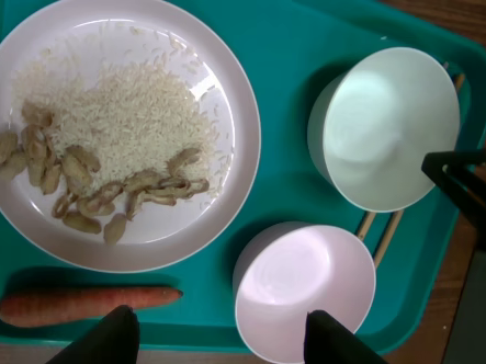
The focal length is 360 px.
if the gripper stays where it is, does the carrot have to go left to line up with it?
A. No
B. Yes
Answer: A
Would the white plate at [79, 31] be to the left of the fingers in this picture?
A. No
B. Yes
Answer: B
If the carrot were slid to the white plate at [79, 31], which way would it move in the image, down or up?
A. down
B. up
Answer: B
